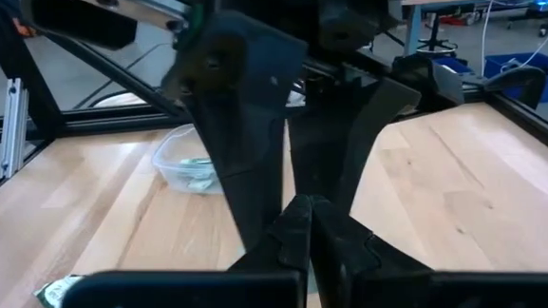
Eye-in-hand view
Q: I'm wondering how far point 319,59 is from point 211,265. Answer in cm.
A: 22.1
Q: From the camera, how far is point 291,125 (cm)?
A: 16.5
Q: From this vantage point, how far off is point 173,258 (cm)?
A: 29.4
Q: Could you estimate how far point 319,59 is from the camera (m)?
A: 0.133
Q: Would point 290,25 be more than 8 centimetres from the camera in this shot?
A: Yes.
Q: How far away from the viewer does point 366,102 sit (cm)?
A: 12.8
